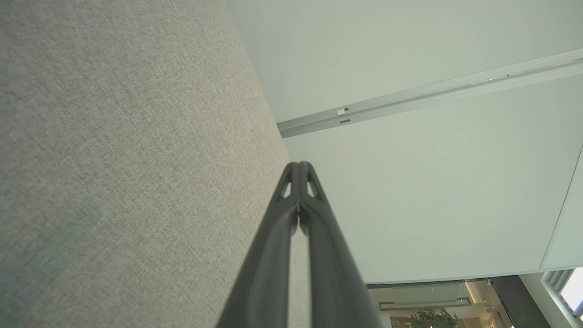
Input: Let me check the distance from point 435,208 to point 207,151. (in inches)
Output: 35.3 inches
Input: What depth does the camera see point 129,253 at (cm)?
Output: 12.9 centimeters
